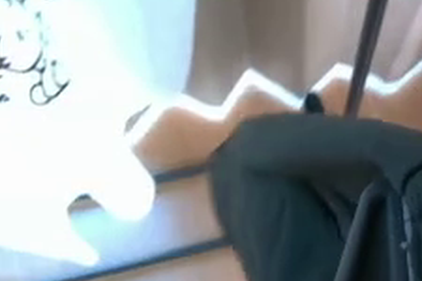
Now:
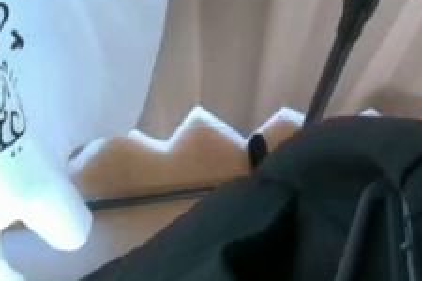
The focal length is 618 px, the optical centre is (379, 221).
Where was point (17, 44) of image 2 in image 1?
out of view
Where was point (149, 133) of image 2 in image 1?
[201, 100]
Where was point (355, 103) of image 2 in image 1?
[411, 51]
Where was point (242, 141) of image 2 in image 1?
[297, 103]
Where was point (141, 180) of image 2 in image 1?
[200, 151]
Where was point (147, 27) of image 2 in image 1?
out of view
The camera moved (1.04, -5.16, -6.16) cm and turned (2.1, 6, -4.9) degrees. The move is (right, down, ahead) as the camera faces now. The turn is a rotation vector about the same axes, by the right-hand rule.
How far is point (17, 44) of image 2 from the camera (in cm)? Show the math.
In image 1: out of view, so can't triangulate
Depth by eye ≈ 65.6 cm
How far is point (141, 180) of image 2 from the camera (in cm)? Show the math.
In image 1: (200, 151)
Lens distortion: small
Without the rotation = (200, 151) rotated by (-2.1, -6, 4.9) degrees = (134, 153)
Parallax in y = 153 − 180 = -27 px
Pixels from centre = 153 − 221 = -68 px
Depth = (focal length × move down − pixels from centre × move ahead) / parallax = (618 × (-5.16) − (-68) × (-6.16)) / (-27) = (-3188.88 − 418.88) / (-27) = -3607.76 / (-27) = 133.6 cm
